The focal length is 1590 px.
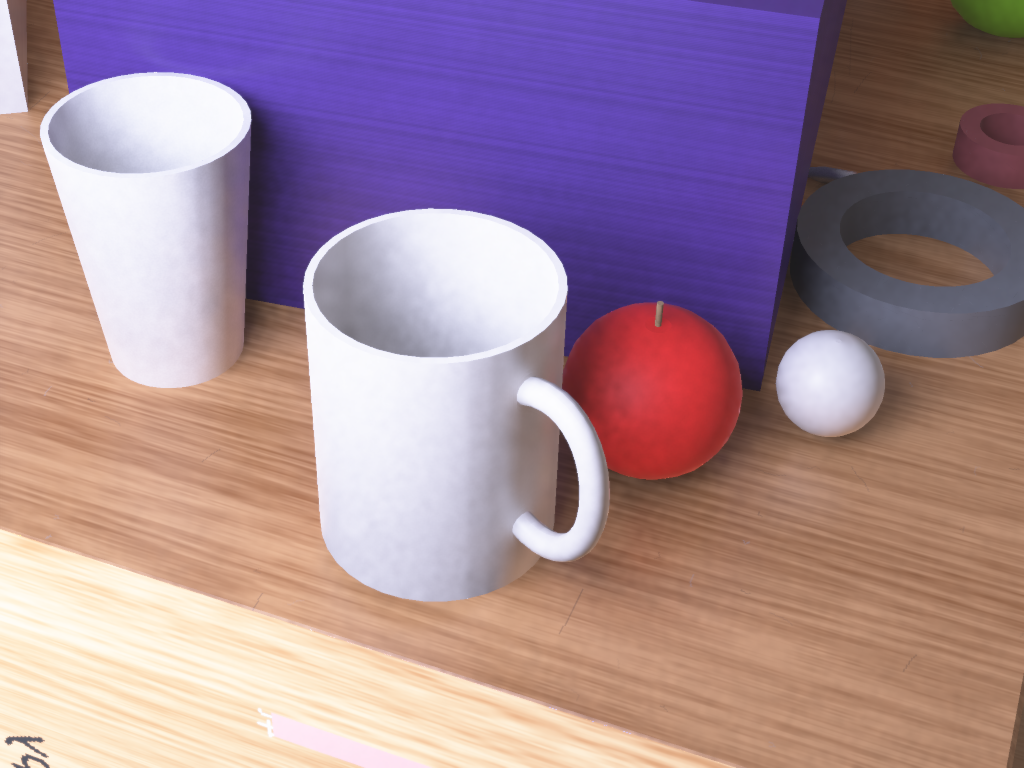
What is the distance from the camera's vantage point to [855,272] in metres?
0.69

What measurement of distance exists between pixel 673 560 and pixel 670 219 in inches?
5.30

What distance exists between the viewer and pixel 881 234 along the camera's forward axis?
0.76m

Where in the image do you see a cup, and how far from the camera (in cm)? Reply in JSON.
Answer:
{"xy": [158, 222], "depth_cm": 59.5}

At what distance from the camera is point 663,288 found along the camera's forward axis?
0.65 metres

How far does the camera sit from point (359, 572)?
1.879 ft

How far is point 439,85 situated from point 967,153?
12.40 inches

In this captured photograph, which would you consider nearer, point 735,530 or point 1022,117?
point 735,530

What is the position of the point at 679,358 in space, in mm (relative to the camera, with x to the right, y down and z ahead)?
(61, -9, 583)

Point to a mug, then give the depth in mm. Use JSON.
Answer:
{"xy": [446, 429], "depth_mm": 517}

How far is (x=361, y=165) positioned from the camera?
64.6 cm

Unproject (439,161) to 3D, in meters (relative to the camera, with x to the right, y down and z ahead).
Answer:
(-0.029, -0.089, 0.635)

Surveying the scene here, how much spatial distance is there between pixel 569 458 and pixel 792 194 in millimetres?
134

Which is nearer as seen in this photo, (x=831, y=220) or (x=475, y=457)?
(x=475, y=457)

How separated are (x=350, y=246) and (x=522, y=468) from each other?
99mm

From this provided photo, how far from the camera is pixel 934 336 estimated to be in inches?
26.70

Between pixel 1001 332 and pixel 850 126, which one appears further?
pixel 850 126

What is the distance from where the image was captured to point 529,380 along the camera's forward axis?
519mm

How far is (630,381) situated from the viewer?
58.1 centimetres
